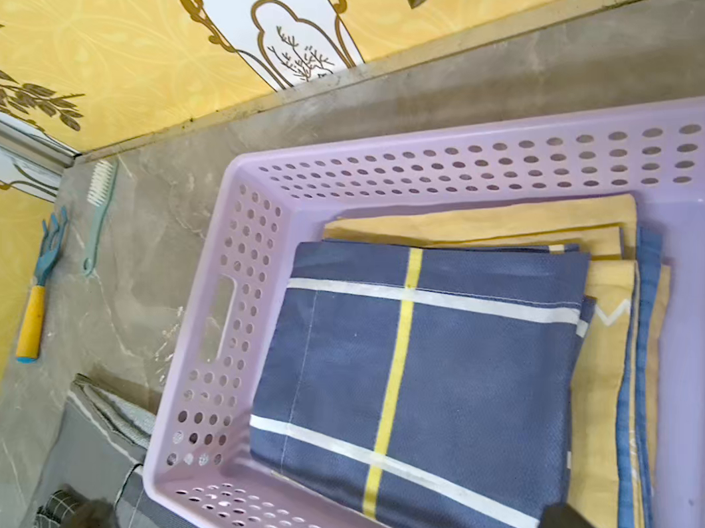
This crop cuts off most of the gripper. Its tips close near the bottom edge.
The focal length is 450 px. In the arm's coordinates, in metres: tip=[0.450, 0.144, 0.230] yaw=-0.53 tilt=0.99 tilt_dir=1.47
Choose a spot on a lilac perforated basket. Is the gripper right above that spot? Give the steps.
Lilac perforated basket: pixel (697, 156)
Spot straight below the gripper: (502, 495)
Gap right in the image ≈ 0.120 m
Gap up in the image ≈ 0.153 m
Image right, in the arm's axes = (cos(yaw), sin(yaw)) = (cos(-0.53), sin(-0.53)) = (0.863, -0.506)
Image up, in the arm's axes = (-sin(yaw), cos(yaw)) = (0.506, 0.863)
Move = gap right × image right + gap up × image up = 0.120 × (0.863, -0.506) + 0.153 × (0.506, 0.863) = (0.181, 0.071) m
Target = tip + move = (0.450, 0.144) + (0.181, 0.071) = (0.631, 0.215) m
Distance to move = √(0.181² + 0.071²) = 0.194 m
Lined up (within 0.02 m)? 0.194 ≥ 0.02, so no
